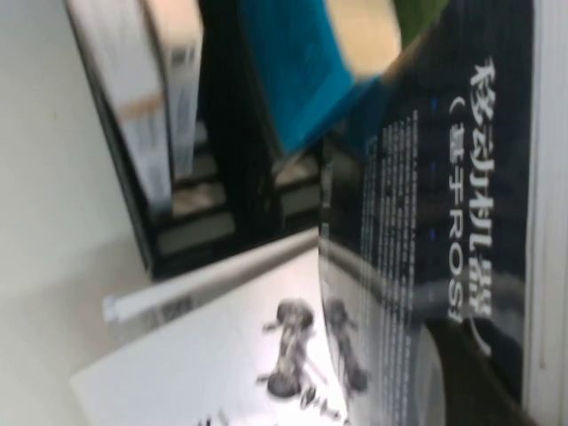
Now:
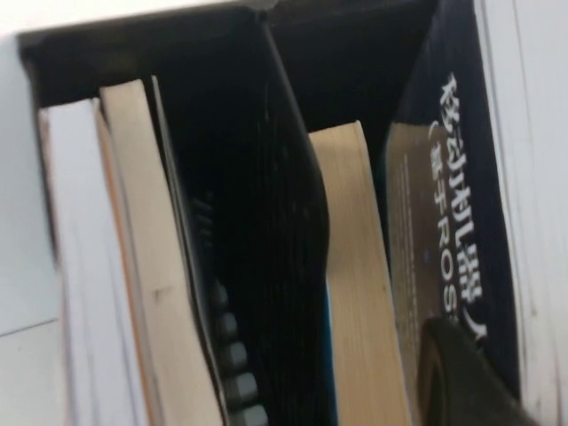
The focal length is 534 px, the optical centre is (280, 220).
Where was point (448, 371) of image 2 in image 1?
on the gripper
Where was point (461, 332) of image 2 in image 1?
on the gripper
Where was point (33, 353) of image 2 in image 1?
out of view
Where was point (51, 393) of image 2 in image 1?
out of view
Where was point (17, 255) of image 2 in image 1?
out of view
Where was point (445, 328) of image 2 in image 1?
on the gripper
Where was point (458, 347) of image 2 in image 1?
on the gripper
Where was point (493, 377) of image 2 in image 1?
on the gripper
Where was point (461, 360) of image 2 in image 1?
on the gripper
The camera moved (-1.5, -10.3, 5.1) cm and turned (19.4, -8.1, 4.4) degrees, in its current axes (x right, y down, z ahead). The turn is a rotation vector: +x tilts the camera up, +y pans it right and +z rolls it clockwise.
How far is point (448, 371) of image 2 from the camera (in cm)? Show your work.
In image 1: it moves with the camera, so can't triangulate
Estimated depth ≈ 8.8 cm
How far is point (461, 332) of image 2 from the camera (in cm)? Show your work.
In image 1: it moves with the camera, so can't triangulate
Estimated depth ≈ 10.2 cm
